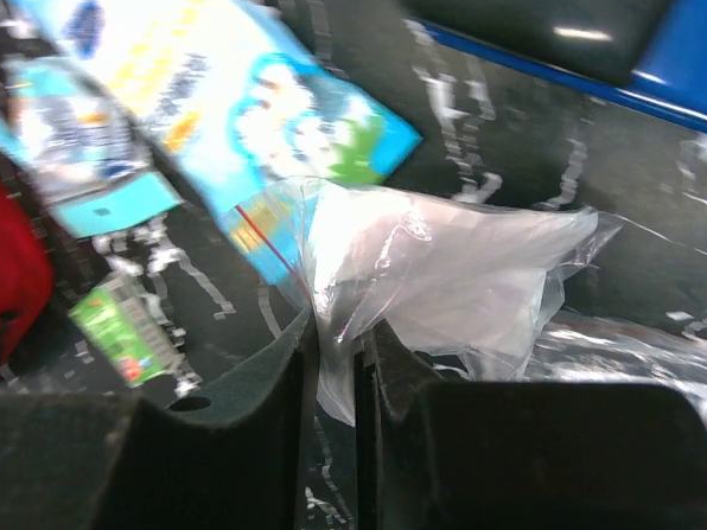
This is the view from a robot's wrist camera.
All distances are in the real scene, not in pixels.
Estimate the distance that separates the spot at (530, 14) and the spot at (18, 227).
That's roughly 28.9 cm.

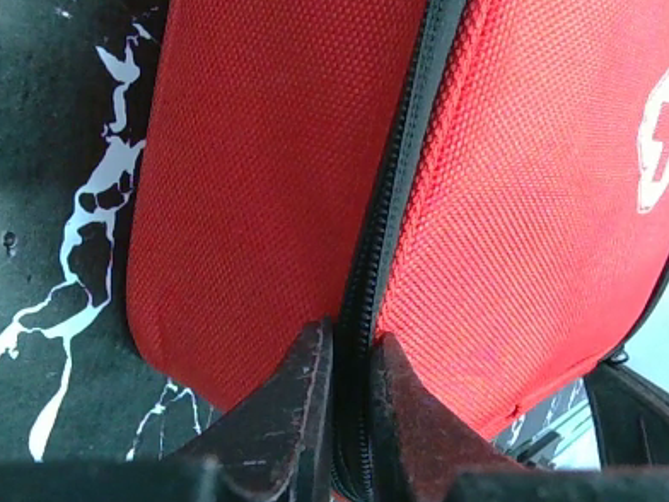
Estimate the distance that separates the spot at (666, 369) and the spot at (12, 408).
That's roughly 79.4 cm.

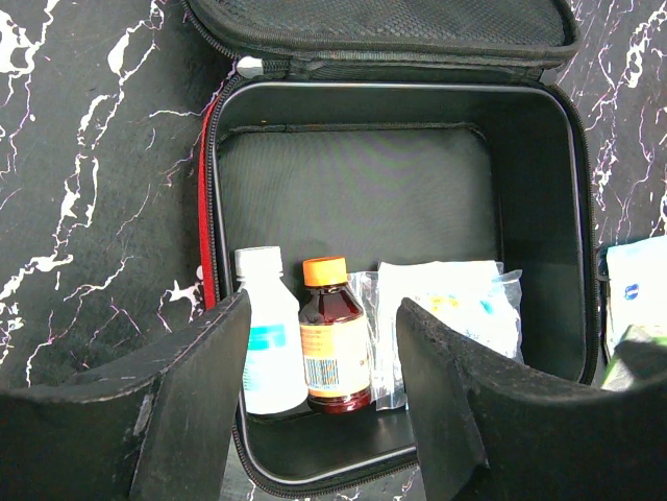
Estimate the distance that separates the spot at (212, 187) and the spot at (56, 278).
That's roughly 13.0 cm.

